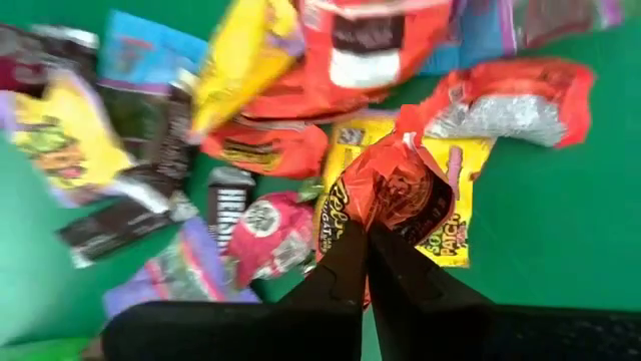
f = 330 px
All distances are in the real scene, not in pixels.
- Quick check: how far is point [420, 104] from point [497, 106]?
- About 3.3 centimetres
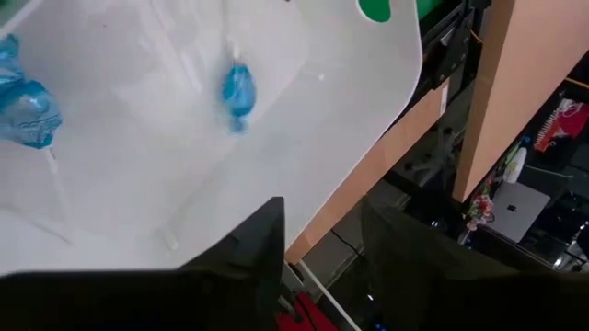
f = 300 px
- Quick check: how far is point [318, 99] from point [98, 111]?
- About 12.3 centimetres
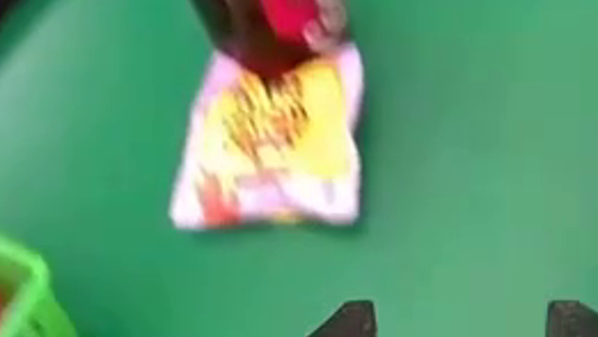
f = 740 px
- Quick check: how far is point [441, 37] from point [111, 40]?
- About 17.1 centimetres
